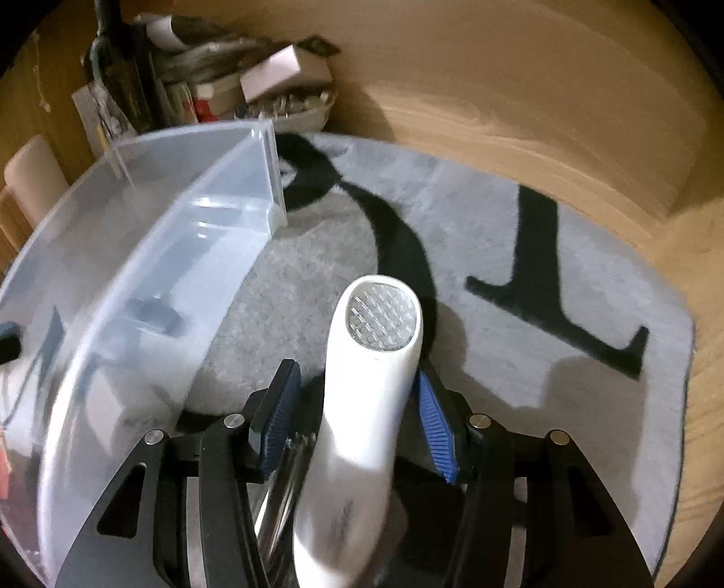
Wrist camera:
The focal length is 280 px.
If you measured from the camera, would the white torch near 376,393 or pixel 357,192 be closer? white torch near 376,393
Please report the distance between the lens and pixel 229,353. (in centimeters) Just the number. 13.4
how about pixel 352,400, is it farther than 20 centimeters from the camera no
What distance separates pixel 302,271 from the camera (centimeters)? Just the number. 16.3
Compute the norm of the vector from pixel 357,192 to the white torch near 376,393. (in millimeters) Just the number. 159
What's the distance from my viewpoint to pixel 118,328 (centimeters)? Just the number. 6.9
